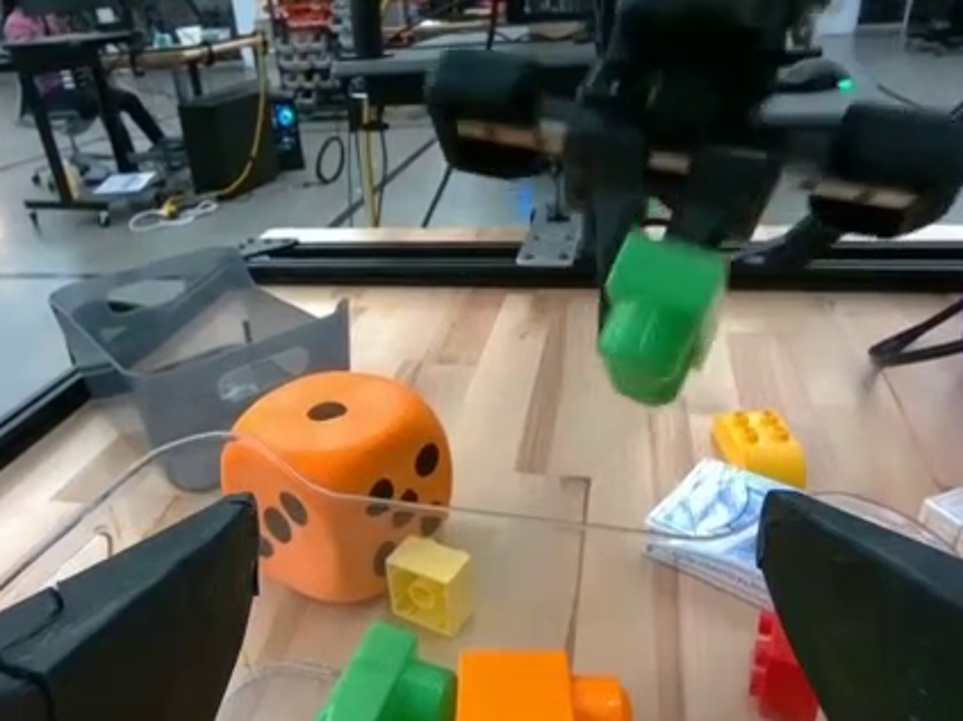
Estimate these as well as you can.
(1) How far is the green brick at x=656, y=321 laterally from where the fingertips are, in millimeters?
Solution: 55 millimeters to the right
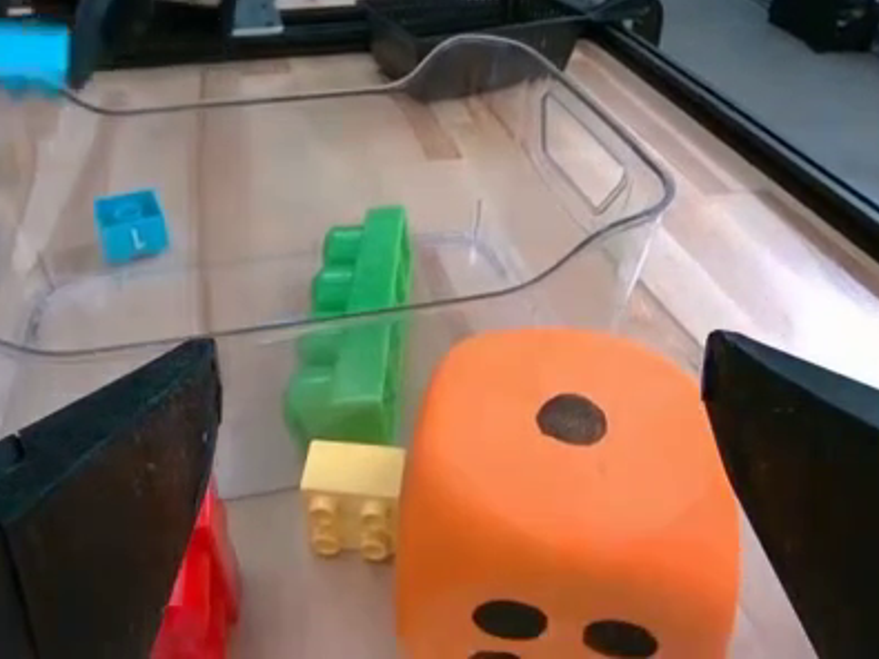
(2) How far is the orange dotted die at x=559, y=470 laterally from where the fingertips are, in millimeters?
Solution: 25 millimeters to the right
